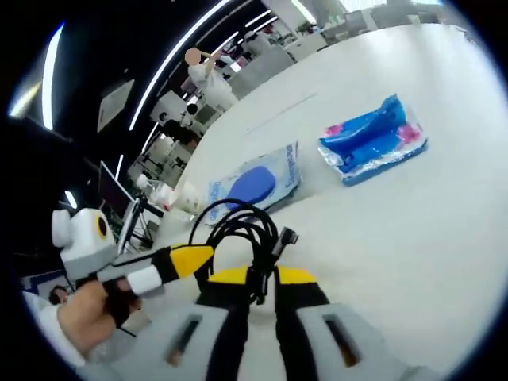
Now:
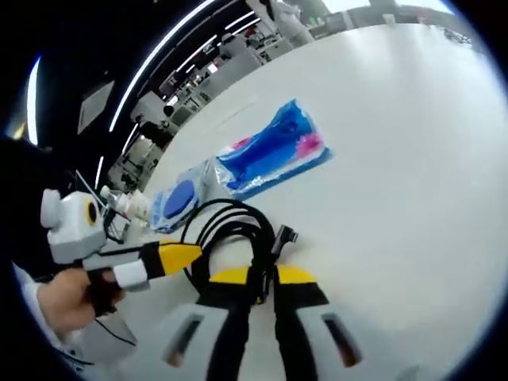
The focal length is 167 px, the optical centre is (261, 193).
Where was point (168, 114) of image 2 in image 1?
[192, 112]
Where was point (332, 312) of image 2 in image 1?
on the gripper
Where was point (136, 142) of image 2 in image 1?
[157, 141]
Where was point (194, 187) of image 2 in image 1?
[274, 174]
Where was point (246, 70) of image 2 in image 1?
[278, 66]
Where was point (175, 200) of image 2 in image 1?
[244, 188]
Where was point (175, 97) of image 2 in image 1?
[195, 97]
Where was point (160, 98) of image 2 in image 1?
[180, 98]
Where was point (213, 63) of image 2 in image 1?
[235, 62]
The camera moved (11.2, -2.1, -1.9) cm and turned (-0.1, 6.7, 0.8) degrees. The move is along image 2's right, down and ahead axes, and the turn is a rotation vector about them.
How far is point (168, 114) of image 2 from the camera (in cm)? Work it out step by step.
In image 1: (192, 112)
Lens distortion: too large to triangulate
Depth: about 239.2 cm
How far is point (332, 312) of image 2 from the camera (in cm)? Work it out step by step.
In image 1: it moves with the camera, so can't triangulate
Depth: about 5.7 cm
